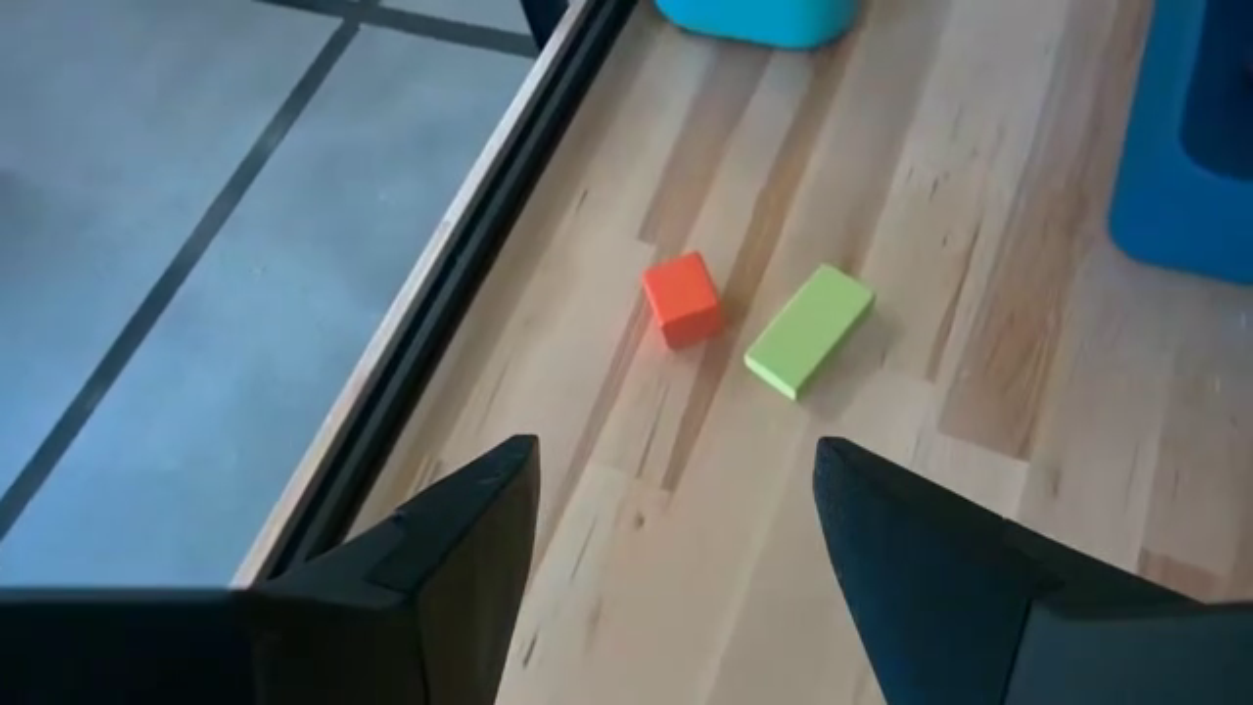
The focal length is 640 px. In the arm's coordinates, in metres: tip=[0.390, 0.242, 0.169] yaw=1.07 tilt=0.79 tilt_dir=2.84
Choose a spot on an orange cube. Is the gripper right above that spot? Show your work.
Orange cube: at (680, 296)
Going straight down, the gripper lands at: (740, 573)
Error right in the picture ≈ -0.018 m
Error up in the picture ≈ 0.117 m
Picture right, in the arm's axes = (cos(yaw), sin(yaw)) = (cos(1.07), sin(1.07)) = (0.480, 0.877)
Picture up, in the arm's axes = (-sin(yaw), cos(yaw)) = (-0.877, 0.480)
Move = error right × picture right + error up × picture up = -0.018 × (0.480, 0.877) + 0.117 × (-0.877, 0.480) = (-0.111, 0.040) m
New position = tip + move = (0.390, 0.242) + (-0.111, 0.040) = (0.279, 0.282) m
Length of the move = √((-0.111)² + 0.040²) = 0.118 m
Lined up (within 0.02 m)? 0.118 ≥ 0.02, so no
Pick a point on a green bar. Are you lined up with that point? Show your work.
Green bar: at (809, 328)
Going straight down, the gripper lands at: (740, 573)
Error right in the picture ≈ 0.038 m
Error up in the picture ≈ 0.103 m
Picture right, in the arm's axes = (cos(yaw), sin(yaw)) = (cos(1.07), sin(1.07)) = (0.480, 0.877)
Picture up, in the arm's axes = (-sin(yaw), cos(yaw)) = (-0.877, 0.480)
Move = error right × picture right + error up × picture up = 0.038 × (0.480, 0.877) + 0.103 × (-0.877, 0.480) = (-0.072, 0.083) m
New position = tip + move = (0.390, 0.242) + (-0.072, 0.083) = (0.318, 0.325) m
Length of the move = √((-0.072)² + 0.083²) = 0.110 m
Lined up (within 0.02 m)? 0.110 ≥ 0.02, so no
